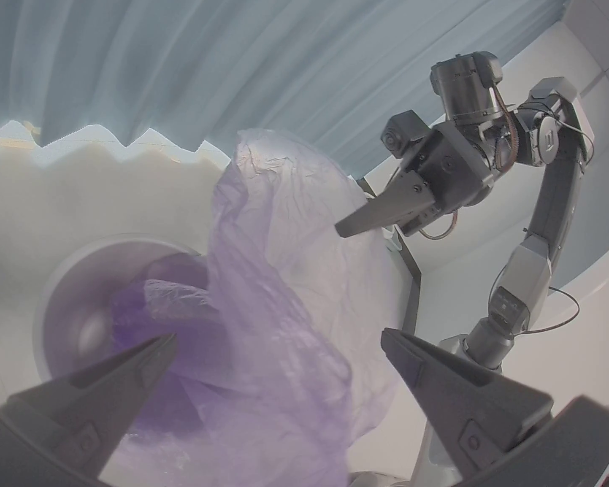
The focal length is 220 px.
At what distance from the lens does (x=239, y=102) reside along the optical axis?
59.8 cm

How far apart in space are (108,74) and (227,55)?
0.293m

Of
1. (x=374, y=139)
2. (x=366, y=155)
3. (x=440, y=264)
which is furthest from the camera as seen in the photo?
(x=440, y=264)

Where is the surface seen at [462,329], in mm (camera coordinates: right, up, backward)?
(780, -424, -930)

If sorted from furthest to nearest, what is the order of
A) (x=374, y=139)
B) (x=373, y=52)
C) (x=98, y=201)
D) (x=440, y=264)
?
1. (x=440, y=264)
2. (x=374, y=139)
3. (x=373, y=52)
4. (x=98, y=201)

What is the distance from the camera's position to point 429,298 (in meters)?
1.454

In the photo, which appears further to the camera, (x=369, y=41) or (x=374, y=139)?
(x=374, y=139)

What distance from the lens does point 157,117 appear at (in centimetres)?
49.5

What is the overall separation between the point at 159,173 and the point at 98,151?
184 millimetres

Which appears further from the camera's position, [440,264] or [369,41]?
[440,264]

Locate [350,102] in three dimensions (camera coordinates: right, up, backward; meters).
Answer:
(0.218, 0.614, -0.854)

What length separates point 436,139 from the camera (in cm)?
13.1

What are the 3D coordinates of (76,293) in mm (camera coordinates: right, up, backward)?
(-251, -63, -164)

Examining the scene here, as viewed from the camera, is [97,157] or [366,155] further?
[366,155]

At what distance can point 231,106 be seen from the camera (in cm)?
60.1

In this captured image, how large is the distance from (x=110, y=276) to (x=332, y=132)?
1.046m

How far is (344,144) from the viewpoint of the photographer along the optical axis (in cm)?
118.4

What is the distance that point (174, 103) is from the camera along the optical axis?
478mm

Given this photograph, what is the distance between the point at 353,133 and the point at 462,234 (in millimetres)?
1423

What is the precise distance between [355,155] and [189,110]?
1.177m

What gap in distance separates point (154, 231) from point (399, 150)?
526 millimetres

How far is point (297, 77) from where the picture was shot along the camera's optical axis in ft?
1.832

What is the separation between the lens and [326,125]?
3.080 feet
